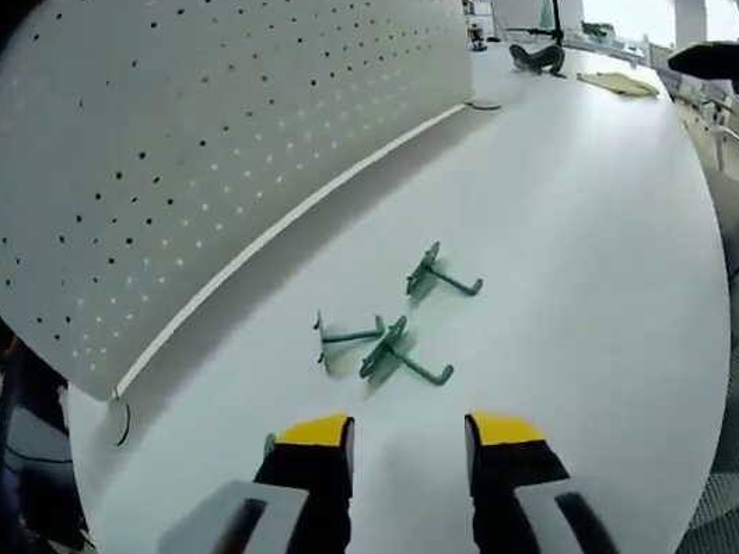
| depth order the spot at pixel x=507, y=79 vs the spot at pixel x=406, y=186 - farther | spot at pixel x=507, y=79 |
| the spot at pixel x=487, y=269 camera range (cm) | 20 |
| distant one of the spot at pixel x=465, y=155, the spot at pixel x=343, y=473 | spot at pixel x=465, y=155 |
| the spot at pixel x=526, y=244 vs the spot at pixel x=465, y=181 closest | spot at pixel x=526, y=244 |
